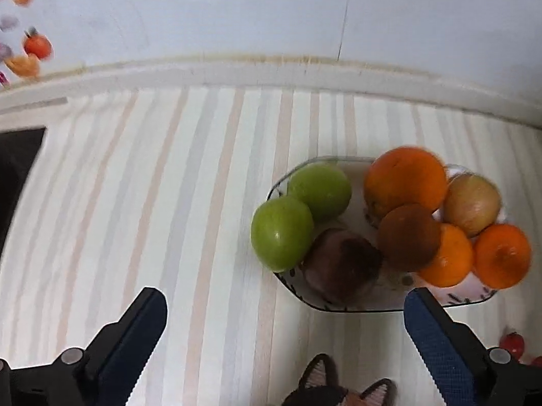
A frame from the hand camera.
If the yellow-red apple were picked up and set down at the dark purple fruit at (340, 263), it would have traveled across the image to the left.
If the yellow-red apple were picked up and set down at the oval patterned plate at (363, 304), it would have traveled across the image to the left.
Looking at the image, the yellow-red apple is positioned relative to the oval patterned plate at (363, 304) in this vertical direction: up.
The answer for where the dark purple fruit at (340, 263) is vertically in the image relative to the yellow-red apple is down.
